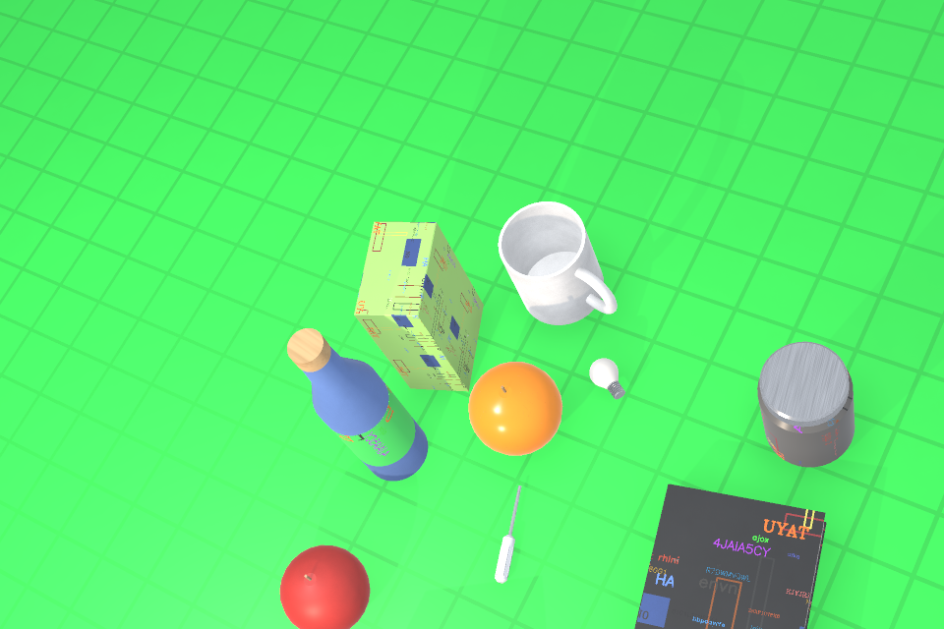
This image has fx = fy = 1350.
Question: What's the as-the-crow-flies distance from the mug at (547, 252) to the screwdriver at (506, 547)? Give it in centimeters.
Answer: 29.0

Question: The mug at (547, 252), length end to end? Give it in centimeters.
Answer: 11.8

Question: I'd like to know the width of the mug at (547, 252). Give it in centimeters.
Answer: 7.5

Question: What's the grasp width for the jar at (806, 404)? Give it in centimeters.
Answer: 7.2

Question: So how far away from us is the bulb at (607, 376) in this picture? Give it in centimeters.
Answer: 120.0

